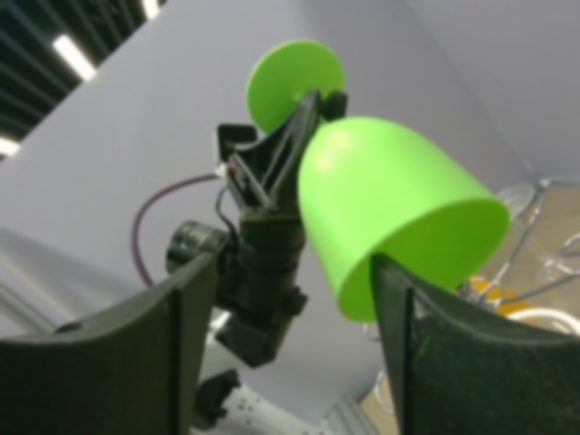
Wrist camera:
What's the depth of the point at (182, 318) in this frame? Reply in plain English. 10.3 centimeters, roughly.
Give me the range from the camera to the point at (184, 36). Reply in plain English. Its depth is about 73.4 centimeters.
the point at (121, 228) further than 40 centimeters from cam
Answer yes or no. Yes
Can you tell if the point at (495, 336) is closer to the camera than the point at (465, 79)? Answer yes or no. Yes
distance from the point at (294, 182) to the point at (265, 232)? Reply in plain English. I get 6.2 centimeters.
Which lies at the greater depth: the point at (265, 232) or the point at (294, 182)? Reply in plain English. The farther one is the point at (265, 232).
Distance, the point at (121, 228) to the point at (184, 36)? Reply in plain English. Roughly 42.3 centimeters.
